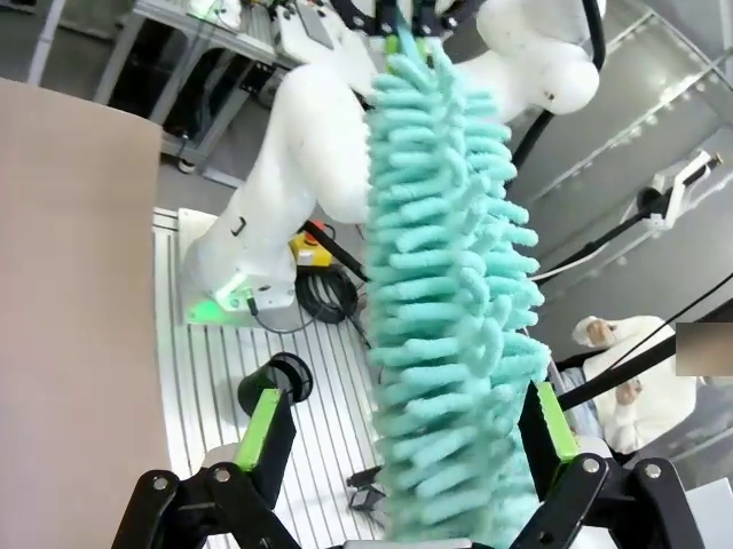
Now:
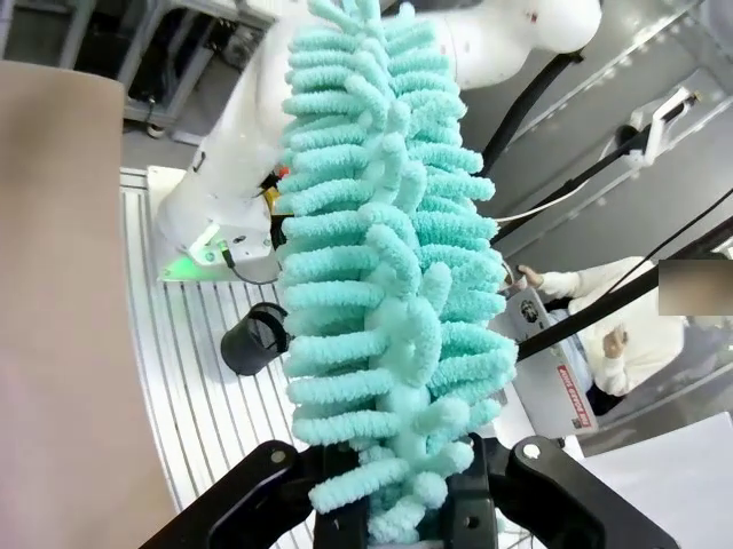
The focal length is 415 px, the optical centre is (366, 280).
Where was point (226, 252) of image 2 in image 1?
[250, 300]
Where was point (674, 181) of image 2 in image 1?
[694, 241]
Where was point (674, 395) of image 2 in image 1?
[687, 452]
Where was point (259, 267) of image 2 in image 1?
[281, 316]
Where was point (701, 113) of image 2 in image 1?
[722, 174]
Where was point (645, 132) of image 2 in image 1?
[666, 195]
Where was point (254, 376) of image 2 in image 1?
hidden
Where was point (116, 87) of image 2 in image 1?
[154, 128]
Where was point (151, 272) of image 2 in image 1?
[177, 314]
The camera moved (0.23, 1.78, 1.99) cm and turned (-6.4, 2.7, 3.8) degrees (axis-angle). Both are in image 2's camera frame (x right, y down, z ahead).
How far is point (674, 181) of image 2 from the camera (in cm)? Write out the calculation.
In image 1: (694, 241)
Lens distortion: too large to triangulate
Depth by eye ≈ 184.4 cm
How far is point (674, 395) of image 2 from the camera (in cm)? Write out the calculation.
In image 1: (687, 452)
Lens distortion: too large to triangulate
Depth by eye ≈ 180.5 cm
